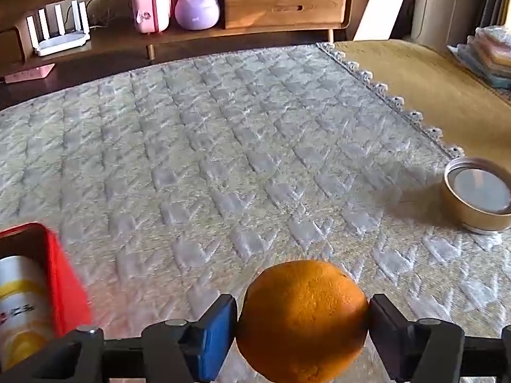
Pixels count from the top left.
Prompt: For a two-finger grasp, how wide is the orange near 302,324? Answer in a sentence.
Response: It's about 45 mm across.

